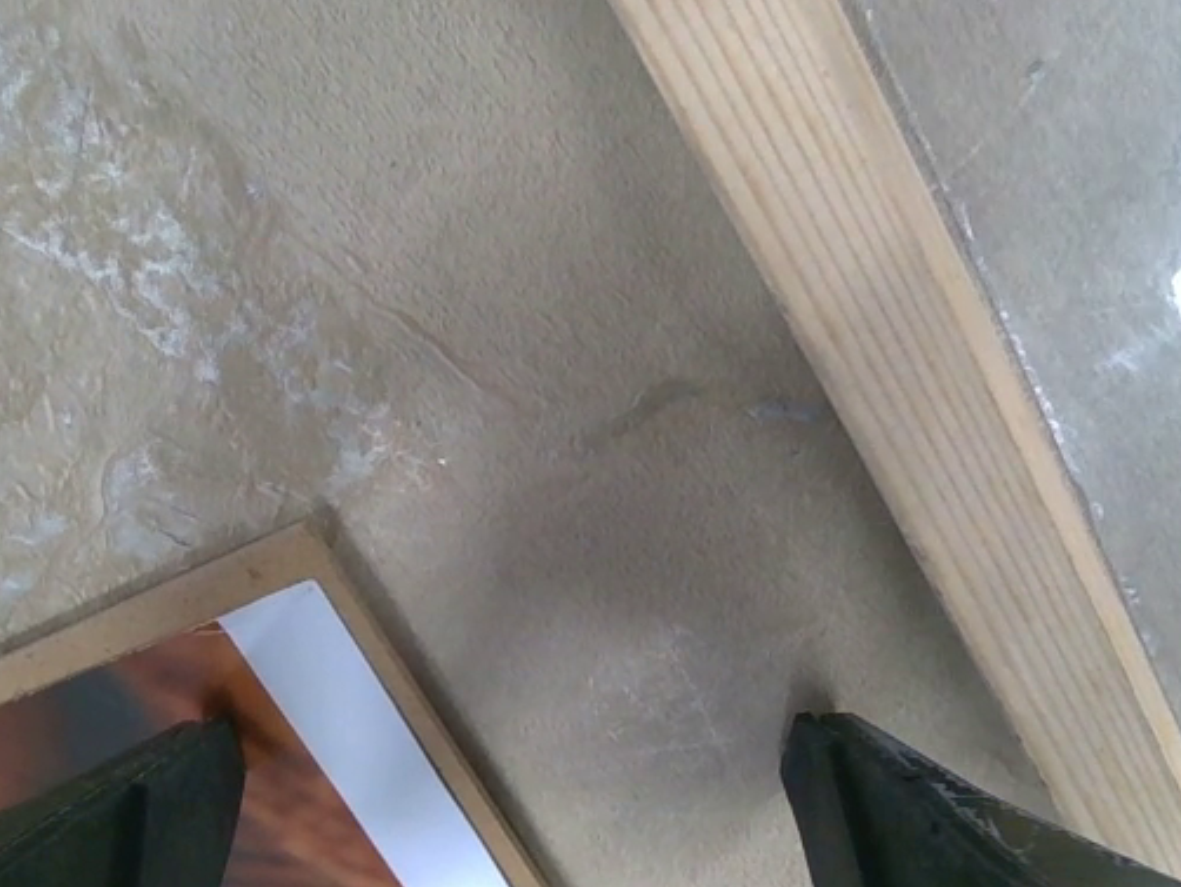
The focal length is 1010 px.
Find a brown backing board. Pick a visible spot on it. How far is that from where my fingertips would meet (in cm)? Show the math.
Where the fingertips would meet: at (519, 738), depth ≈ 14.8 cm
Brown backing board: at (754, 57), depth ≈ 10.5 cm
Ahead = object depth - fingertip depth = 10.5 - 14.8 = -4.3 cm
Right of the fingertips ≈ 2.7 cm
Down from the fingertips ≈ -7.8 cm
Straight-line distance = √(ahead² + right² + down²) = √((-4.3)² + 2.7² + (-7.8)²) = 9.3 cm
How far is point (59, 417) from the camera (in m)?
0.135
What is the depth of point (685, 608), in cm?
14.3
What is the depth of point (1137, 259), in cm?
11.8
